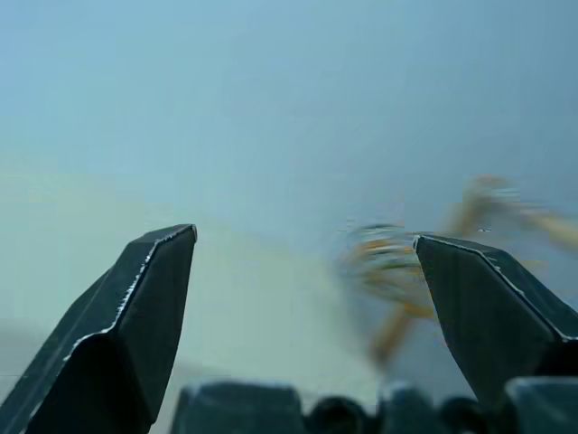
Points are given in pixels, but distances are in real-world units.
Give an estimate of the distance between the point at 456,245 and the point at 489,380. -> About 30mm
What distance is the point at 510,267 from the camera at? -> About 74mm
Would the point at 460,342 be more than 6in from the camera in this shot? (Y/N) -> N
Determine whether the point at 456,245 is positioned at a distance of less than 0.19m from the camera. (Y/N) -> Y
